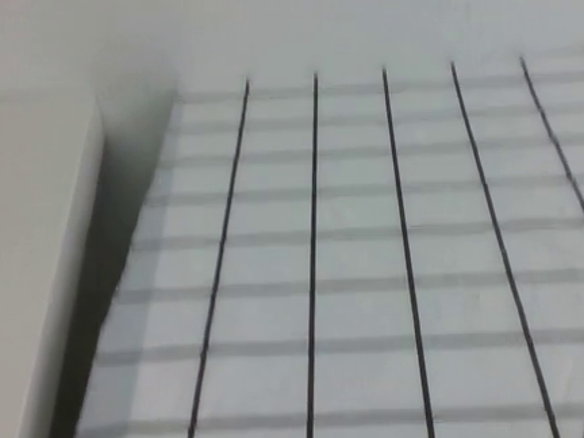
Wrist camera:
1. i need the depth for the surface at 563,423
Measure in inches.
13.3 inches.
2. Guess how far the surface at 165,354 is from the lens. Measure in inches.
15.4 inches.
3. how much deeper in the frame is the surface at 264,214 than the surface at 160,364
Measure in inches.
3.6 inches.
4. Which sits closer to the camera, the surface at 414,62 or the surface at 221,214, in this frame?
The surface at 221,214.
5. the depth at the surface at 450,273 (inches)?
16.6 inches.
